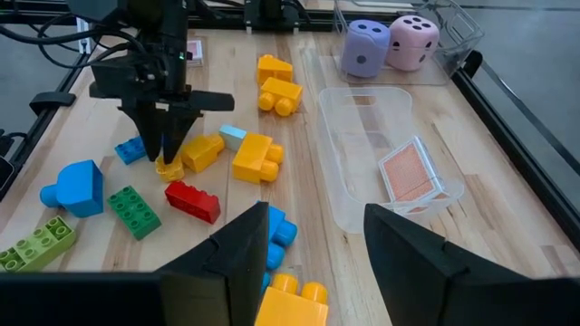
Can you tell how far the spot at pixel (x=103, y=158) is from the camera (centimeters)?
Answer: 41.4
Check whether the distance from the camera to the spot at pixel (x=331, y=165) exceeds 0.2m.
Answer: Yes
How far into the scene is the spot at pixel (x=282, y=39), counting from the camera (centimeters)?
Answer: 66.5
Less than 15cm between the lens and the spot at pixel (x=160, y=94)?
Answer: No
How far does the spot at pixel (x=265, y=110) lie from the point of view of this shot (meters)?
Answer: 0.496
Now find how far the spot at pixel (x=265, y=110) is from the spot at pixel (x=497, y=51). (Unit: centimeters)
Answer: 294.1
